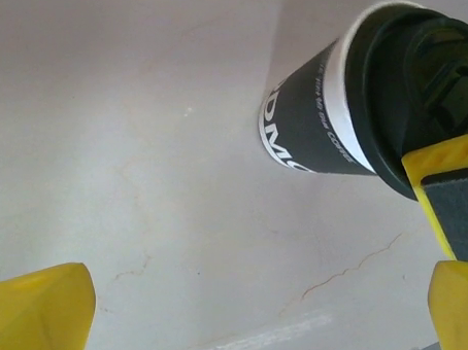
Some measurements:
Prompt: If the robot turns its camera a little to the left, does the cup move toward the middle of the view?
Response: No.

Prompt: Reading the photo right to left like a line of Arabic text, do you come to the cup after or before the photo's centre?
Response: Before.

